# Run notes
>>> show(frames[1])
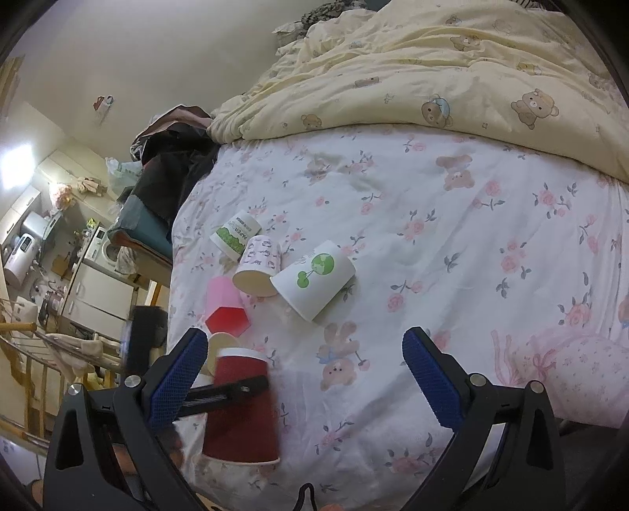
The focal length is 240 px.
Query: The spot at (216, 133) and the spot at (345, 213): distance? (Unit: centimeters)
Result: Somewhere around 83.3 cm.
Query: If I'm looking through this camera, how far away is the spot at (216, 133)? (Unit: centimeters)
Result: Depth: 87.7 cm.
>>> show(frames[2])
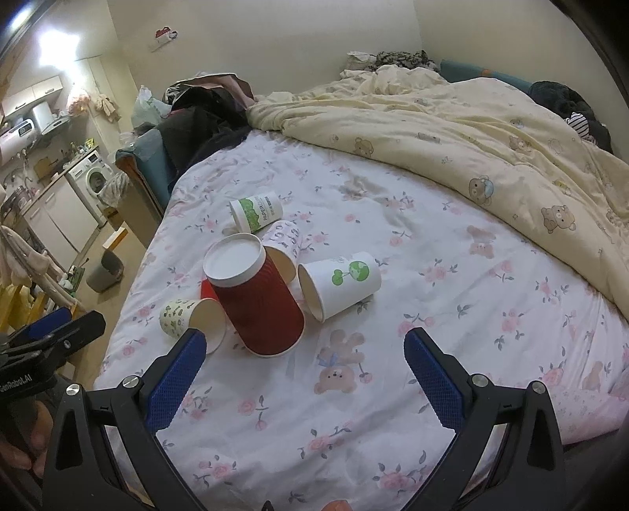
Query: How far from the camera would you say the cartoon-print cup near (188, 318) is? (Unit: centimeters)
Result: 24.7 cm.
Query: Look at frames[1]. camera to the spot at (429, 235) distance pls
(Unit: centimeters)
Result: It's roughly 24.6 cm from the lens.
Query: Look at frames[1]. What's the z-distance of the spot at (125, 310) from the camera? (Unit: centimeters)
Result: Close to 212.0 cm.
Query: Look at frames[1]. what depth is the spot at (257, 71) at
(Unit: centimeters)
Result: Around 117.9 cm.
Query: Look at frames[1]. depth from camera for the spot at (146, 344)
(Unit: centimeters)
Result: Looks like 15.2 cm.
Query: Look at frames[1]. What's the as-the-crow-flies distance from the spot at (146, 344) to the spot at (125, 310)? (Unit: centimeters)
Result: 276.5 cm or so.
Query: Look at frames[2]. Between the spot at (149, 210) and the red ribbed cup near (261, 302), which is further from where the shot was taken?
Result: The spot at (149, 210) is deeper.
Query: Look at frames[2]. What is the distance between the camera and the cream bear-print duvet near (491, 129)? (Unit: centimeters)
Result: That's 39.9 cm.
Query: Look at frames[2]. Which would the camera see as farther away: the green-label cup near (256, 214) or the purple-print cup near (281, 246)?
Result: the green-label cup
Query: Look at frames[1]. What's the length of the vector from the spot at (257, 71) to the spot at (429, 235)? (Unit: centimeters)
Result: Roughly 158.3 cm.
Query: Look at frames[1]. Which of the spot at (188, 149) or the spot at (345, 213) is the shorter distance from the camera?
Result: Pretty sure it's the spot at (345, 213).
